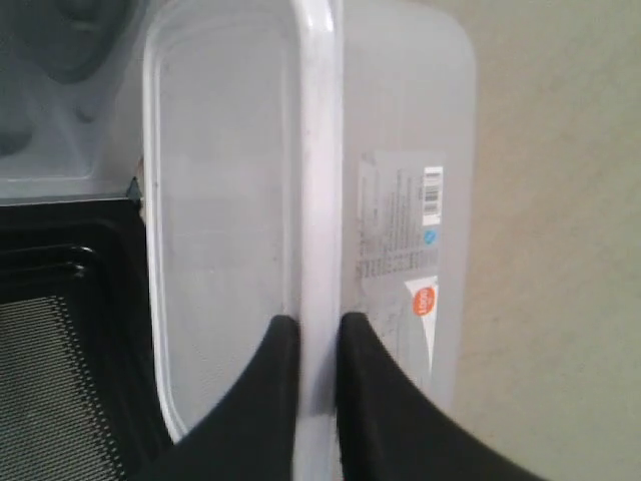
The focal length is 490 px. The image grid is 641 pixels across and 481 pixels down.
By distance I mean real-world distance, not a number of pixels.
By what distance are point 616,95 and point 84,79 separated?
29.4cm

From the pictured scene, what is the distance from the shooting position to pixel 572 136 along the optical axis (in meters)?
0.163

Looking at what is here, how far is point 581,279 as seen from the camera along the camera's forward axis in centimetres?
16.6

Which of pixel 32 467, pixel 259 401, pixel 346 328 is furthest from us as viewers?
pixel 32 467

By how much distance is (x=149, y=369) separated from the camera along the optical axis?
0.289 meters

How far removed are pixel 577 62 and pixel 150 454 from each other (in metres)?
0.267

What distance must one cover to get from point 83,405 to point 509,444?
0.701 feet

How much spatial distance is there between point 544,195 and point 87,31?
0.851ft

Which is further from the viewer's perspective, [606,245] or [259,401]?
[606,245]

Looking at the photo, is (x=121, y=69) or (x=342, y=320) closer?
(x=342, y=320)

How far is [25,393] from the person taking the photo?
0.845ft

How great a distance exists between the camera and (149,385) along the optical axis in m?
0.285

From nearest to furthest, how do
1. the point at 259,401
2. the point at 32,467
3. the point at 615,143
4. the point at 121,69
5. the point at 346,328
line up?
the point at 259,401 < the point at 346,328 < the point at 615,143 < the point at 32,467 < the point at 121,69

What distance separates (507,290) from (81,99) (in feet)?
0.948

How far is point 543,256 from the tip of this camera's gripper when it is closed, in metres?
0.098

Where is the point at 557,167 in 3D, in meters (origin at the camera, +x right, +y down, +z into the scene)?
(0.080, -0.017, 0.168)

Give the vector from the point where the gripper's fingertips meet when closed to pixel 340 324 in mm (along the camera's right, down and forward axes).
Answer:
(5, -8, -9)

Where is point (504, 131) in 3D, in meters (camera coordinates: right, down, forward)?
(0.067, -0.032, 0.180)

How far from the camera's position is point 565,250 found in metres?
0.169

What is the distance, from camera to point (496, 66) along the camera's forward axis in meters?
0.180

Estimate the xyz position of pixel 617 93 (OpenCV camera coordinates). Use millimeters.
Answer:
(91, -38, 152)

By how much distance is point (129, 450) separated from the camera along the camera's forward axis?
26.3cm

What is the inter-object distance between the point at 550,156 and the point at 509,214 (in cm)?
2.5

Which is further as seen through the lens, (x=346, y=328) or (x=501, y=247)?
(x=501, y=247)

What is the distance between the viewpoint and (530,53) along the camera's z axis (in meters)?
0.170

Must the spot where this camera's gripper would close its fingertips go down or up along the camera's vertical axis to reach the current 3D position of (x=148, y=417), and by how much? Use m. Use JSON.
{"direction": "down", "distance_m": 0.078}

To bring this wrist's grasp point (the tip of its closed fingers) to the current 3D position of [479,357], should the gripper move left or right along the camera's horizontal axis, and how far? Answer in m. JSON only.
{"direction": "right", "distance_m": 0.064}
